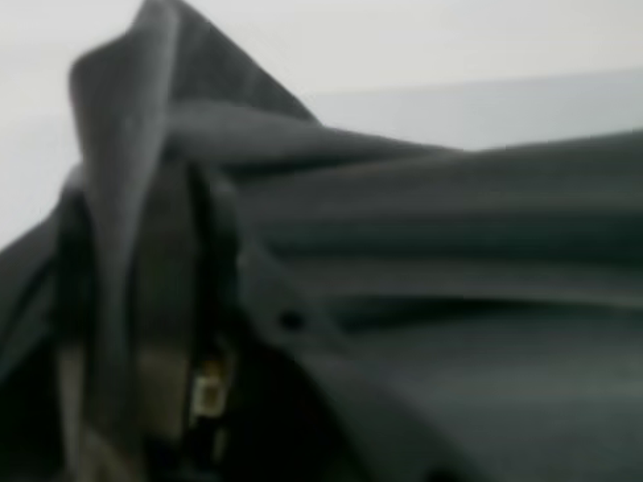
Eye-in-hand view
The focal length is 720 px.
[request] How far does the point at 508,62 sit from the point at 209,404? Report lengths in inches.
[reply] 24
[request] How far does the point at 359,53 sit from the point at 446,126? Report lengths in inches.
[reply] 4
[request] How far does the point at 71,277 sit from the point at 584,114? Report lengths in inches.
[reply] 23
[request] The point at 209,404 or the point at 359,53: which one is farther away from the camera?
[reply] point at 359,53
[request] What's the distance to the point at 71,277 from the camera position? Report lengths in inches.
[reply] 4
